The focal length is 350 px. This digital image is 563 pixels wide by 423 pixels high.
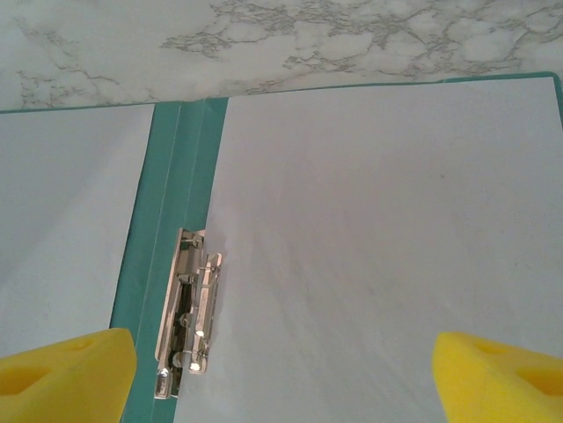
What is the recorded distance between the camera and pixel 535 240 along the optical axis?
183 mm

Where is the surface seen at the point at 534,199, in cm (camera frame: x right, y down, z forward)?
(14.0, -0.8, 19.0)

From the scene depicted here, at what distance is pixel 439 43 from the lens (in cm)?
23.7

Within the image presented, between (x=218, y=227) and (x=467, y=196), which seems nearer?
(x=467, y=196)

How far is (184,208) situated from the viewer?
236 mm

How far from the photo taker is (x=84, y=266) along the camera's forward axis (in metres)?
0.239

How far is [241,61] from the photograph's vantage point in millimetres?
272

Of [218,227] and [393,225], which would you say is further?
[218,227]

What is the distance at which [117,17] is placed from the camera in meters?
0.326

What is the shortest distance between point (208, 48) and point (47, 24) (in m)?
0.194

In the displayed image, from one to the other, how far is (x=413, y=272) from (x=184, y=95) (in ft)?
0.696

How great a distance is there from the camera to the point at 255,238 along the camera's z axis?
0.217 m

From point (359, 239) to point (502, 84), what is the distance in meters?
0.135

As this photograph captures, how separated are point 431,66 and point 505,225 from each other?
0.383ft

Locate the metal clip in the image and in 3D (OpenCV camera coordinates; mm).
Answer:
(189, 318), at (-55, 62, 207)

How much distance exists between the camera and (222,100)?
10.27 inches

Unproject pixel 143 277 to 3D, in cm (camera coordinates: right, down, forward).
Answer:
(-9.0, 4.1, 22.6)

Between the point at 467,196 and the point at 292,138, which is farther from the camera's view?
the point at 292,138
